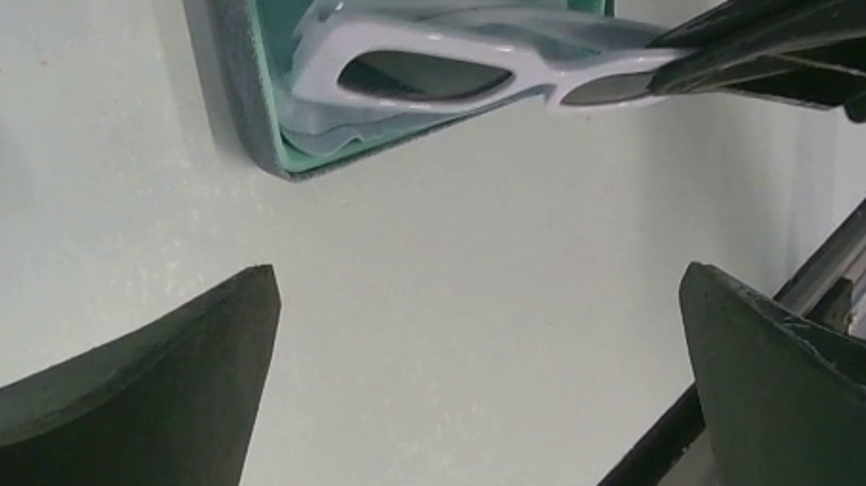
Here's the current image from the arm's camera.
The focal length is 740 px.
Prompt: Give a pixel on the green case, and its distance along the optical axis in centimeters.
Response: (261, 89), 19.2cm

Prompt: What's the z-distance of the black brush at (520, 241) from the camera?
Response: Not in the image.

